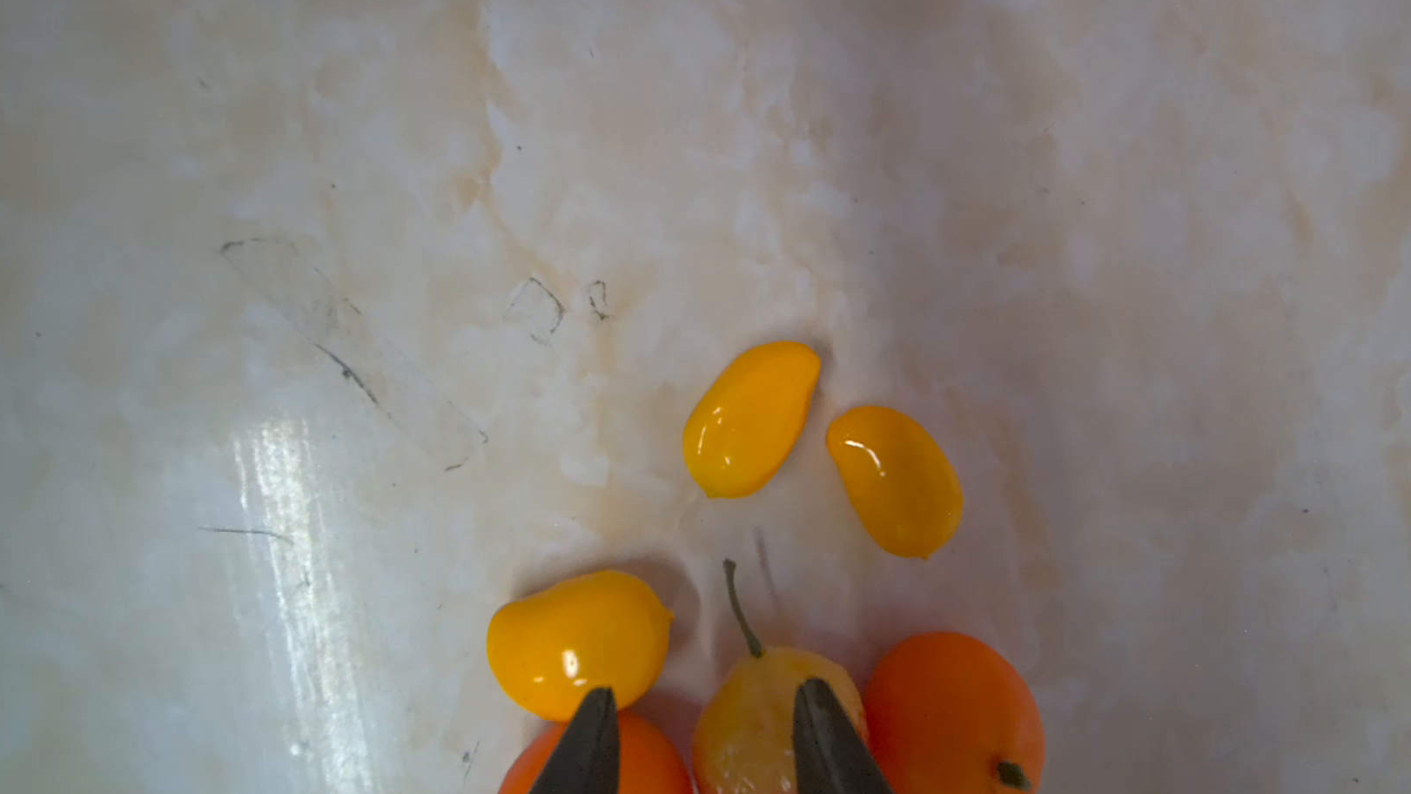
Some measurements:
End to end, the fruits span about 1.5in.
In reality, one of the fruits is 0.9in wide.
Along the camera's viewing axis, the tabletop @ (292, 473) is 5.2in out.
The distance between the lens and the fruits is 5.1in.
